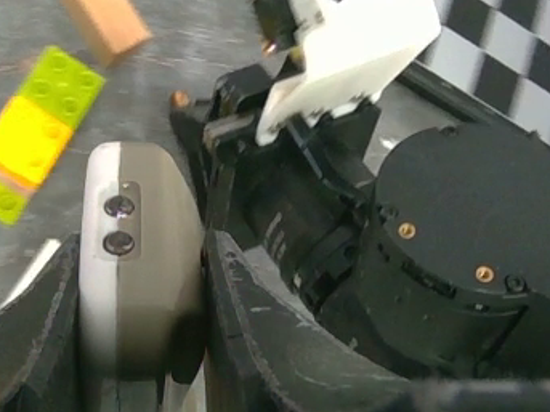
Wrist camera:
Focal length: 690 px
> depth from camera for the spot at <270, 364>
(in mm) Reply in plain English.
Measured from the camera, the spot at <270, 364> is 83 mm away.
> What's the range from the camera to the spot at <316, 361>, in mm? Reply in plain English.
The range from the camera to the spot at <316, 361> is 85 mm.
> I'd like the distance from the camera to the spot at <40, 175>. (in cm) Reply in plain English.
Along the camera's viewing axis, the spot at <40, 175> is 30.9 cm out.
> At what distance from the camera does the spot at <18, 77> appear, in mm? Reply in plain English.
The spot at <18, 77> appears at a camera distance of 359 mm.
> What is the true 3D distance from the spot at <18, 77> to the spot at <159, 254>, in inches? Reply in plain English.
Taking depth into account, the spot at <18, 77> and the spot at <159, 254> are 11.1 in apart.
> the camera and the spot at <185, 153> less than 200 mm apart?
No.
